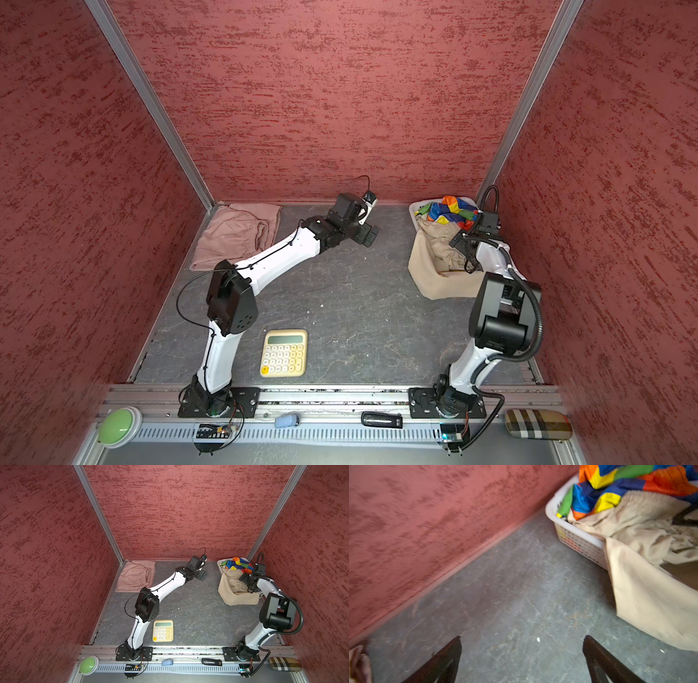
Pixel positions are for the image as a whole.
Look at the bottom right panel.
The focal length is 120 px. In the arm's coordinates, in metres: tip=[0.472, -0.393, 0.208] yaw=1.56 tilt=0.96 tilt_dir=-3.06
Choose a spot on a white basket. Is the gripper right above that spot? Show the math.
White basket: pixel (575, 540)
Where the gripper would land: (533, 642)
Gap right in the image ≈ 0.114 m
Gap up in the image ≈ 0.199 m
Image right, in the arm's axes = (cos(yaw), sin(yaw)) = (cos(1.56), sin(1.56)) = (0.011, 1.000)
Image up, in the arm's axes = (-sin(yaw), cos(yaw)) = (-1.000, 0.011)
Move = gap right · image right + gap up · image up = 0.114 · (0.011, 1.000) + 0.199 · (-1.000, 0.011) = (-0.198, 0.116) m
New position = tip + move = (0.472, -0.393) + (-0.198, 0.116) = (0.274, -0.277) m
Length of the move = √((-0.198)² + 0.116²) = 0.229 m
Lined up (within 0.02 m)? 0.229 ≥ 0.02, so no
